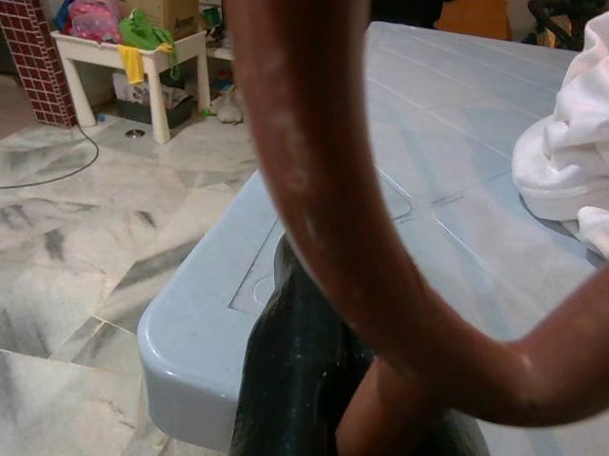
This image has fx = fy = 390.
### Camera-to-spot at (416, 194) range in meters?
About 0.223 meters from the camera.

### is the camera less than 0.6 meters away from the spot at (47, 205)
no

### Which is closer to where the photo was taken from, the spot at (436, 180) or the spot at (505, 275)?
That would be the spot at (505, 275).

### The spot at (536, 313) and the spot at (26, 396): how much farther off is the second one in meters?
By about 0.647 meters.

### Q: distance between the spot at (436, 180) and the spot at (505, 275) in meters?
I'd say 0.081 meters.

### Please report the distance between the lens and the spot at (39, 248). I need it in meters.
It's 1.111 meters away.

